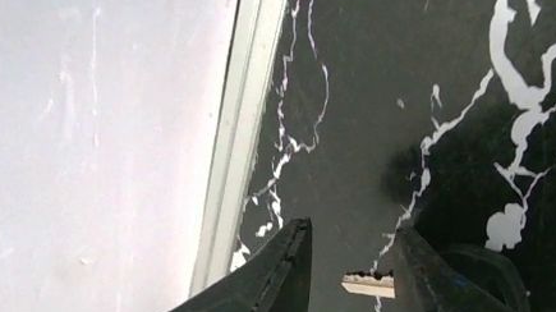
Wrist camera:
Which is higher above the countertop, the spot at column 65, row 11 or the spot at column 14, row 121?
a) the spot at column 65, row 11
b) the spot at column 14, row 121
b
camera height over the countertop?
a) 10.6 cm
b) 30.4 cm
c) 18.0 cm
a
